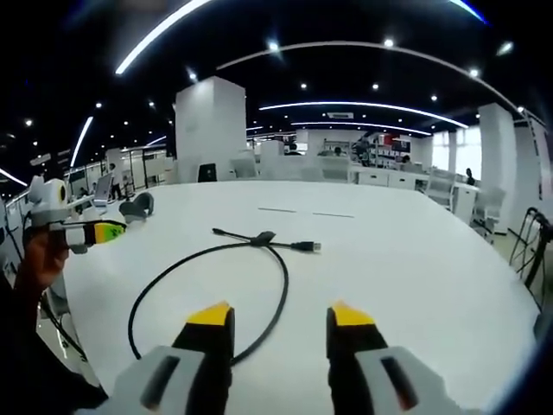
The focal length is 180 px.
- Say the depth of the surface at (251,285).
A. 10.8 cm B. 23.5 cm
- B
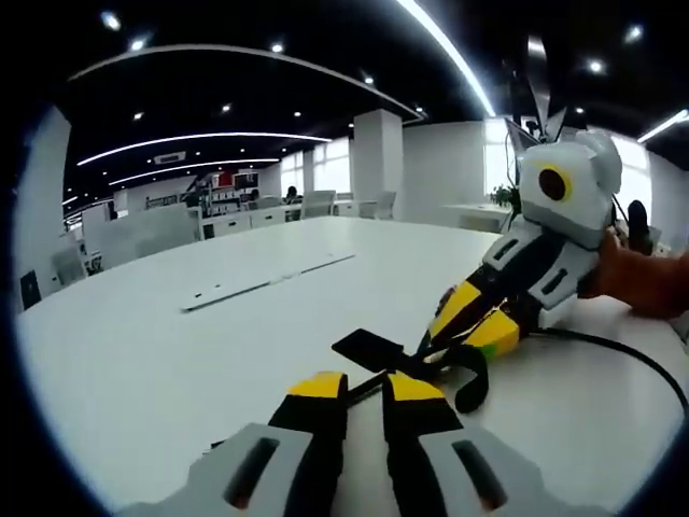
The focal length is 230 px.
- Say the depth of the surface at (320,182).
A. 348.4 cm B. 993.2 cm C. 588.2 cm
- C
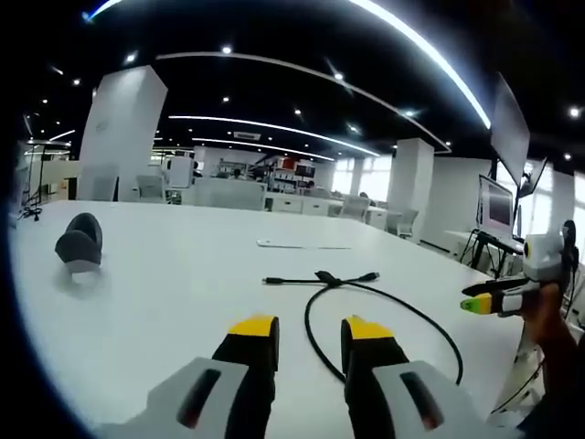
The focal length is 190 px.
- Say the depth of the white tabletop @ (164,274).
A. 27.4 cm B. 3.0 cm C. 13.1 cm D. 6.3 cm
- A
